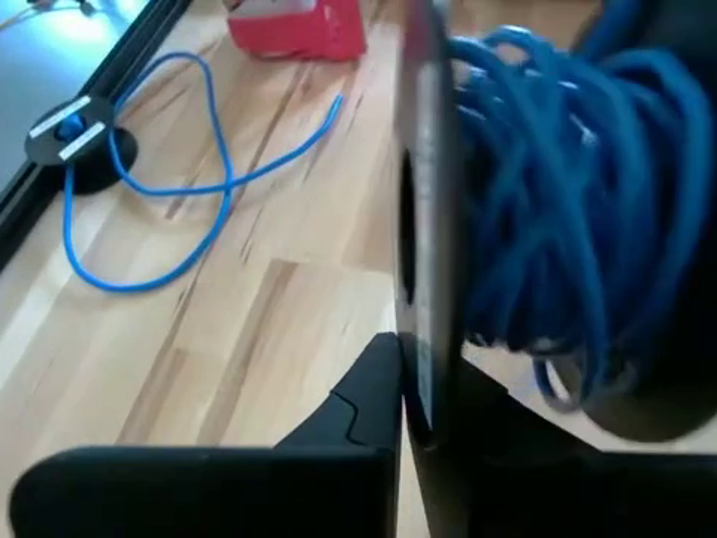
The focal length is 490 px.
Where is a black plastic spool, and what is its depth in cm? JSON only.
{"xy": [96, 177], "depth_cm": 35.7}
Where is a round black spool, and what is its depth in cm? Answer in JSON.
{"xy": [710, 344], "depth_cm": 7.2}
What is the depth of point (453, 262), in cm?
6.1
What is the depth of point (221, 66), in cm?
41.7
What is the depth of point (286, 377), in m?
0.264
